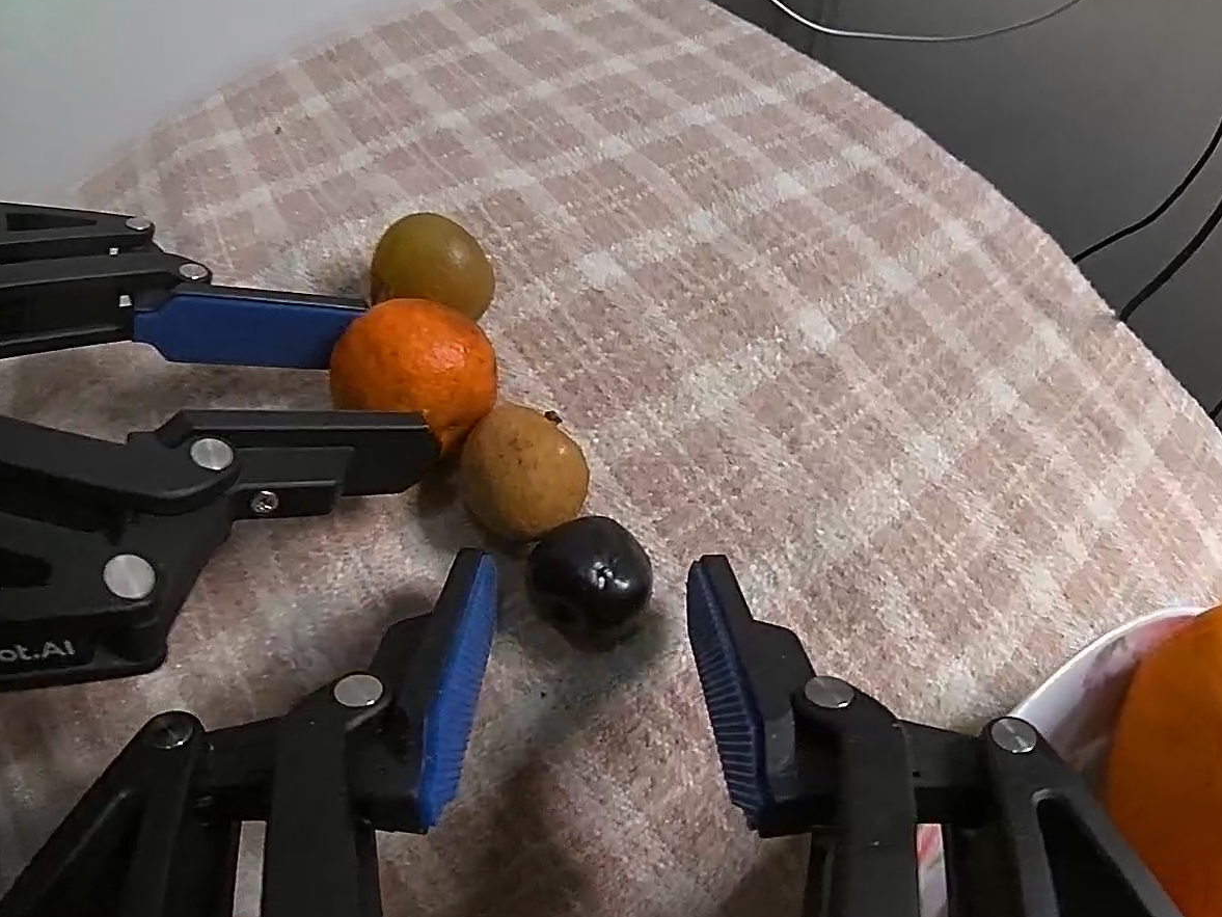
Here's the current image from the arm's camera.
Is the width of the brown fruit at [525, 477] too great for fingers that open to 10 mm?
Answer: Yes.
Please state how far the brown fruit at [525, 477] has to travel left/right, up/down and forward/back, in directions relative to the camera, to get to the big orange at [410, 355]. In mm, please.
Answer: 24 mm left / 24 mm up / 2 mm forward.
